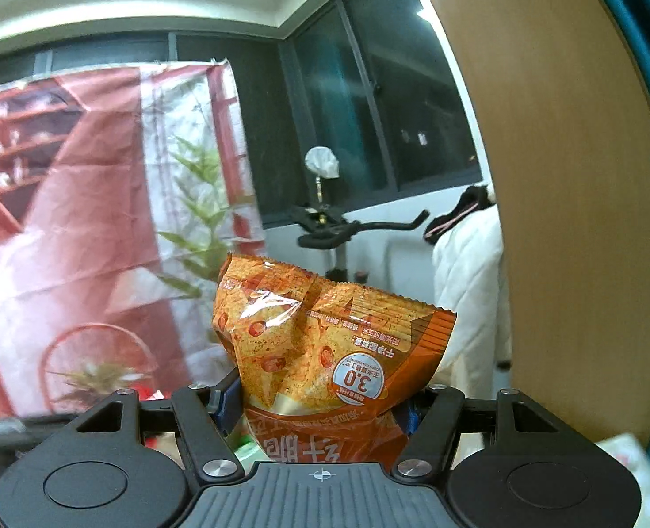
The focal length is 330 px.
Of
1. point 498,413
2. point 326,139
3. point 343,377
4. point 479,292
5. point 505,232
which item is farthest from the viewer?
point 326,139

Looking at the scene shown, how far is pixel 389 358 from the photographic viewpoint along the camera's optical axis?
0.095m

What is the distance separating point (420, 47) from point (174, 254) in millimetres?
1394

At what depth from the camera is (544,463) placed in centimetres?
4.7

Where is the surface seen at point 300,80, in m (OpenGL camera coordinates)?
(-0.149, 1.203, -1.919)

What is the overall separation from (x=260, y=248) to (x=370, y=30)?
132.2 centimetres

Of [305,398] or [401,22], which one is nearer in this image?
[305,398]

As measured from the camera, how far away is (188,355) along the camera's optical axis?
102.4 centimetres

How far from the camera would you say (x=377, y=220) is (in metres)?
1.501

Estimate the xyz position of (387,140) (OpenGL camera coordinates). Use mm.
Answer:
(307, 614, -1543)

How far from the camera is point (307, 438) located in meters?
0.101

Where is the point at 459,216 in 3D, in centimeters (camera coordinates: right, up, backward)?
(36.8, 13.7, -85.3)

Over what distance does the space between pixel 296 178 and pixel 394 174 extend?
2.084 feet

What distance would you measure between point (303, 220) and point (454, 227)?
64.1 centimetres

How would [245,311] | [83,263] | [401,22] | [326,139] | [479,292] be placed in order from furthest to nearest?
1. [326,139]
2. [401,22]
3. [83,263]
4. [479,292]
5. [245,311]

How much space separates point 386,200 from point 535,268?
1175mm

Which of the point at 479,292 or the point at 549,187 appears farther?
the point at 479,292

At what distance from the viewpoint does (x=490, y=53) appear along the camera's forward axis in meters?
0.425

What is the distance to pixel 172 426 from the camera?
0.077 m

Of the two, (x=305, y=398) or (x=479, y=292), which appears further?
(x=479, y=292)

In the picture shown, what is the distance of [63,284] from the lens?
77.8 cm

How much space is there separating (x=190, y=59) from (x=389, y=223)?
1.462 meters

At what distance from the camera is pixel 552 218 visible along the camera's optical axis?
423mm
